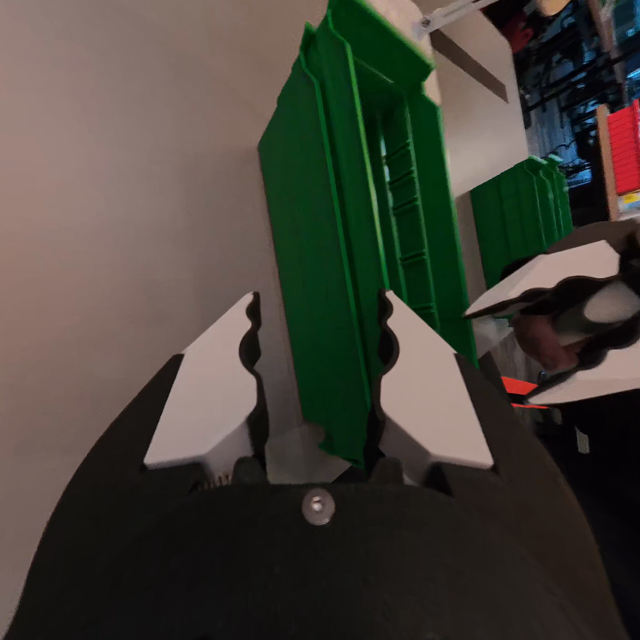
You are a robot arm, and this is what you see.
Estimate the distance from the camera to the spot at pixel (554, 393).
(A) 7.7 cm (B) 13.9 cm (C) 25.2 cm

(B)

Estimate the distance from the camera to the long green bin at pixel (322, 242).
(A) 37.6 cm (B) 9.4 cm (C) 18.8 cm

(C)

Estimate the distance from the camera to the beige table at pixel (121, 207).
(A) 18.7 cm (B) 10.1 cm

(A)

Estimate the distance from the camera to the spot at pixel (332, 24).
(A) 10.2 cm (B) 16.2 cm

(B)

